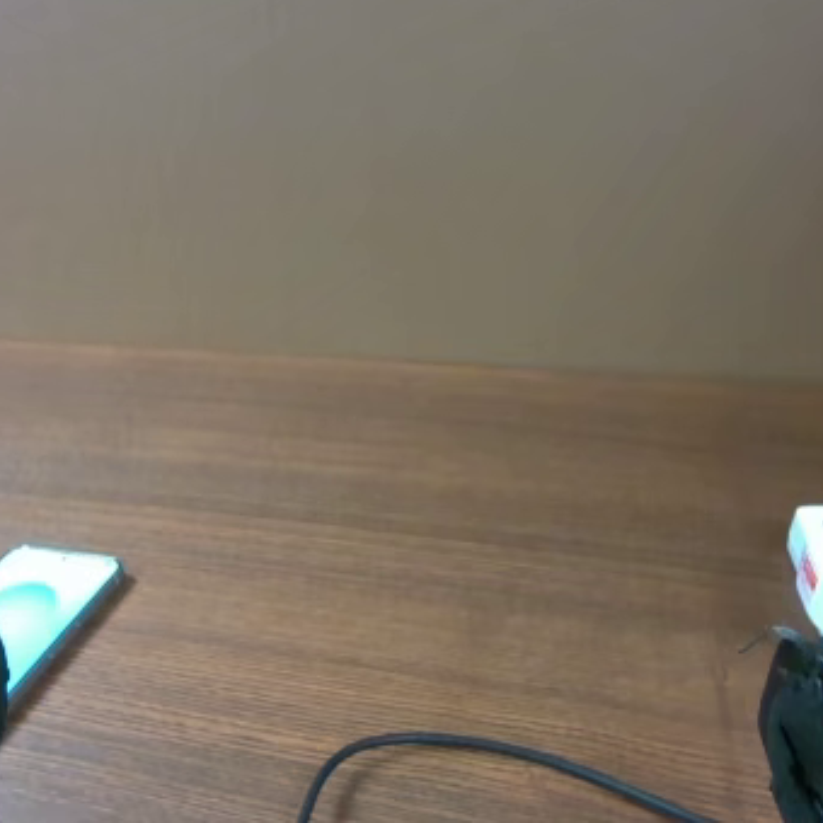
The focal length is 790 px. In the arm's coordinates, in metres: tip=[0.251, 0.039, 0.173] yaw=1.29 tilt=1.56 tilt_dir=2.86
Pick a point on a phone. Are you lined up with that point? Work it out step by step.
Phone: at (47, 589)
Where the gripper would land if lowered straight down: below the image
Error right in the image ≈ -0.173 m
Error up in the image ≈ 0.234 m
Image right, in the arm's axes = (cos(yaw), sin(yaw)) = (cos(1.29), sin(1.29)) = (0.277, 0.961)
Image up, in the arm's axes = (-sin(yaw), cos(yaw)) = (-0.961, 0.277)
Move = error right × image right + error up × image up = -0.173 × (0.277, 0.961) + 0.234 × (-0.961, 0.277) = (-0.273, -0.101) m
Target = tip + move = (0.251, 0.039) + (-0.273, -0.101) = (-0.022, -0.062) m
Distance to move = √((-0.273)² + (-0.101)²) = 0.291 m
Lined up (within 0.02 m)? 0.291 ≥ 0.02, so no
